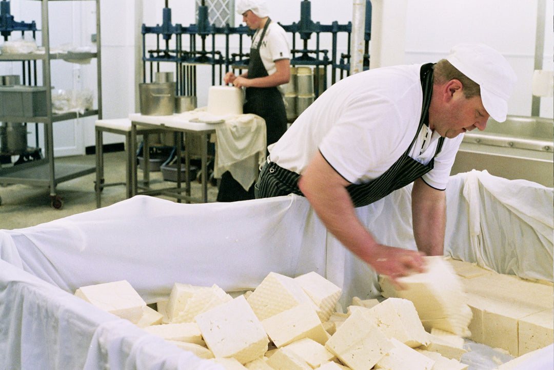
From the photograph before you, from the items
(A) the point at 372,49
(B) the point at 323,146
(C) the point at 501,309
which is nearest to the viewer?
(B) the point at 323,146

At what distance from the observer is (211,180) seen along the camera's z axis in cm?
586

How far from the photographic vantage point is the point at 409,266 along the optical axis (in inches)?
62.0

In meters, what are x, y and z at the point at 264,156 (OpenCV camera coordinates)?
(-0.08, -0.19, 4.25)

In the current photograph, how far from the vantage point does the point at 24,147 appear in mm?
5410

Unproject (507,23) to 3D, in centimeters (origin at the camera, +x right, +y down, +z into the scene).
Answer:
(185, -129, 490)

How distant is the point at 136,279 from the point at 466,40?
421 centimetres

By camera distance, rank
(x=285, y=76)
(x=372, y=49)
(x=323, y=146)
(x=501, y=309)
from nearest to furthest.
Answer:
(x=323, y=146) → (x=501, y=309) → (x=372, y=49) → (x=285, y=76)

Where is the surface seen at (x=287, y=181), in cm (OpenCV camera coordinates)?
(3, -1, 199)

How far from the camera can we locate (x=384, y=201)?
222 centimetres

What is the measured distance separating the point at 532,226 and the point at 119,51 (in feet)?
19.9

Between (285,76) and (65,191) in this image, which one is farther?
(65,191)

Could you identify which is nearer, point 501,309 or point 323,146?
point 323,146

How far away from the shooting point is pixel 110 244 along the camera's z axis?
5.62 feet

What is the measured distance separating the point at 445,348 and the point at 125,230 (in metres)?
0.98

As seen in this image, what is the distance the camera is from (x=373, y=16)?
3.23 m

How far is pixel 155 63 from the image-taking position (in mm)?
7555

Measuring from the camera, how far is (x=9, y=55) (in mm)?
4703

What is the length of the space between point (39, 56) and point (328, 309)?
3693 millimetres

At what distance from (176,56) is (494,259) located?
12.5ft

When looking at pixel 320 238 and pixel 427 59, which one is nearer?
pixel 320 238

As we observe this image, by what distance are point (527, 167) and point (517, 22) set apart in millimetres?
2628

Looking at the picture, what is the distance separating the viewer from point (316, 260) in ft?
6.79
